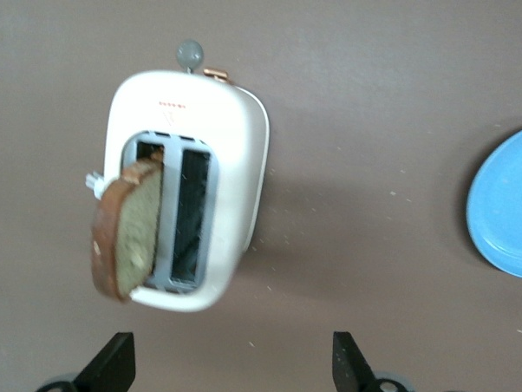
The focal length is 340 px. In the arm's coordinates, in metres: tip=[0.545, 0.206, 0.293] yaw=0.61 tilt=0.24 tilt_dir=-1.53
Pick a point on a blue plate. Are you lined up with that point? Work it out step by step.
Blue plate: pixel (505, 208)
Going straight down, the gripper lands at: (277, 194)
Gap right in the picture ≈ 0.285 m
Gap up in the picture ≈ -0.013 m
Picture right, in the arm's axes = (cos(yaw), sin(yaw)) = (cos(0.61), sin(0.61)) = (0.820, 0.573)
Picture up, in the arm's axes = (-sin(yaw), cos(yaw)) = (-0.573, 0.820)
Move = gap right × picture right + gap up × picture up = 0.285 × (0.820, 0.573) + (-0.013) × (-0.573, 0.820) = (0.241, 0.153) m
Goal = tip + move = (0.545, 0.206) + (0.241, 0.153) = (0.786, 0.359) m
Length of the move = √(0.241² + 0.153²) = 0.285 m
Lined up (within 0.02 m)? 0.285 ≥ 0.02, so no
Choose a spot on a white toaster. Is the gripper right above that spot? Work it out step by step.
White toaster: pixel (227, 140)
Going straight down, the gripper lands at: (277, 194)
Gap right in the picture ≈ -0.029 m
Gap up in the picture ≈ 0.085 m
Picture right, in the arm's axes = (cos(yaw), sin(yaw)) = (cos(0.61), sin(0.61)) = (0.820, 0.573)
Picture up, in the arm's axes = (-sin(yaw), cos(yaw)) = (-0.573, 0.820)
Move = gap right × picture right + gap up × picture up = -0.029 × (0.820, 0.573) + 0.085 × (-0.573, 0.820) = (-0.072, 0.053) m
Goal = tip + move = (0.545, 0.206) + (-0.072, 0.053) = (0.473, 0.259) m
Length of the move = √((-0.072)² + 0.053²) = 0.089 m
Lined up (within 0.02 m)? 0.089 ≥ 0.02, so no
